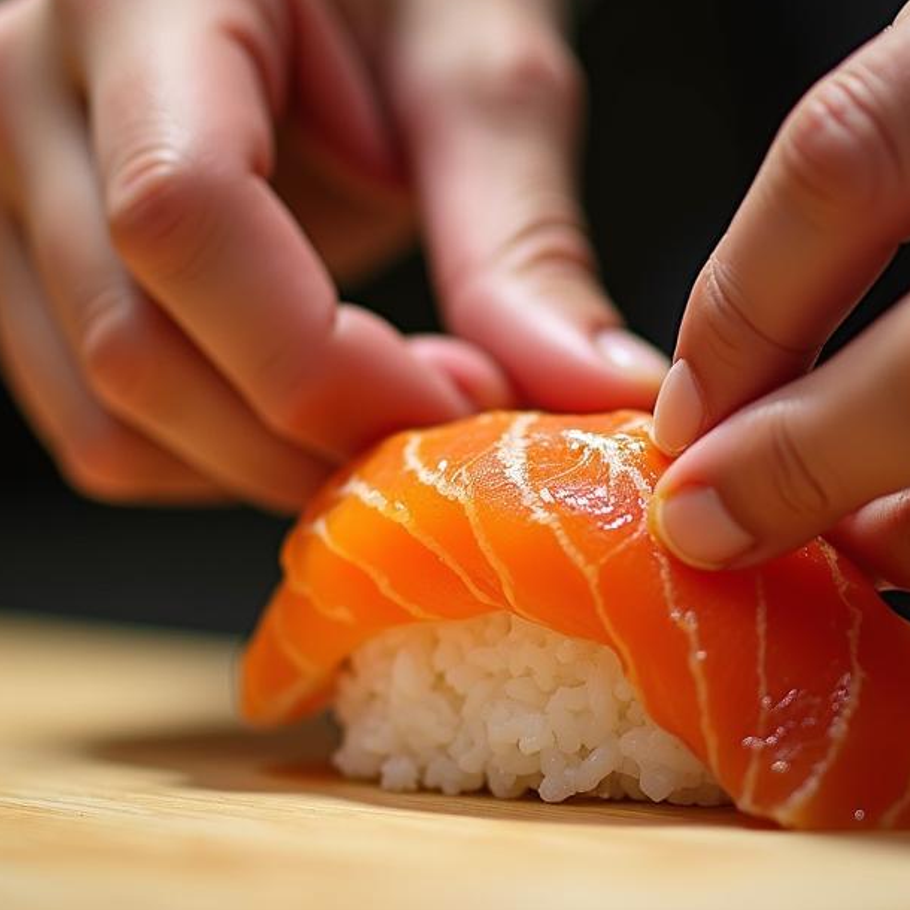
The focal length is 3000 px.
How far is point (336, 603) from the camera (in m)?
0.336
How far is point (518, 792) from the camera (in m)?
0.326
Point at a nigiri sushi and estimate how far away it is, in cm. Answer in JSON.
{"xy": [595, 643], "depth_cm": 32.1}
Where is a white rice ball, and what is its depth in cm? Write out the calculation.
Position in the image: (506, 715)
Endpoints: (337, 685), (707, 770)
Size in pixels = √((707 − 337)² + (770 − 685)²) = 380 px
Physical size ≈ 4.1 cm
Depth = focal length × physical size / size in pixels = 3000 × 4.1 / 380 = 32.4 cm
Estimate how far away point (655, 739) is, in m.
0.317
